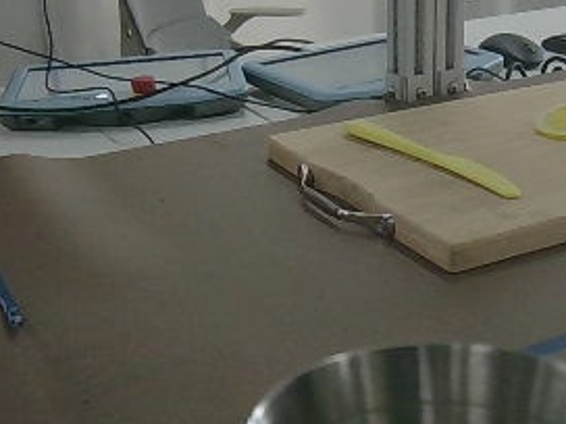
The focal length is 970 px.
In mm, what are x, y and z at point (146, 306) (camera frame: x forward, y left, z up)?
(502, 69, -49)

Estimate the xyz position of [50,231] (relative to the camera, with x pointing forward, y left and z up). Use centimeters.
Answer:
(60.5, 14.1, -1.2)

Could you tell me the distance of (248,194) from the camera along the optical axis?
2.116ft

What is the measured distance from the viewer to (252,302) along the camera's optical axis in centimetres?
50.0

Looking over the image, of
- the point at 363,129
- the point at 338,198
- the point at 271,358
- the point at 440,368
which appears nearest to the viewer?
the point at 440,368

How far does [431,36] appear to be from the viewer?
2.620ft

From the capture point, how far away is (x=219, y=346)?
0.461 m

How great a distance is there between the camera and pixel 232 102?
118.7 centimetres

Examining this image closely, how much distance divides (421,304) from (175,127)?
706 mm

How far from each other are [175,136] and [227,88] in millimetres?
119

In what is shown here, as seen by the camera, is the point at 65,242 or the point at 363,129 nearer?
the point at 65,242

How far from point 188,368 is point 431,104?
1.386 ft

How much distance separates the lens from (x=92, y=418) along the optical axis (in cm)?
41.0

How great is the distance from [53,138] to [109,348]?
716mm

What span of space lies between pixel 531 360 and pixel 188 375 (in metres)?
0.248

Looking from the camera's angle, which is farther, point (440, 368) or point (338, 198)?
point (338, 198)

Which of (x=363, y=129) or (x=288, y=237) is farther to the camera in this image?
(x=363, y=129)

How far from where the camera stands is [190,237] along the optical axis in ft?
1.912

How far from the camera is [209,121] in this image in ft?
3.836

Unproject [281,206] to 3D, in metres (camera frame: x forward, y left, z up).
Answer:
(0.622, 0.000, 0.003)

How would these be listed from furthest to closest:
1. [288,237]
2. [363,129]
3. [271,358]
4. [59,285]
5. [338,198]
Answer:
[363,129]
[338,198]
[288,237]
[59,285]
[271,358]

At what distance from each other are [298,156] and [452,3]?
23.2 cm

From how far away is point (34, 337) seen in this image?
479 mm
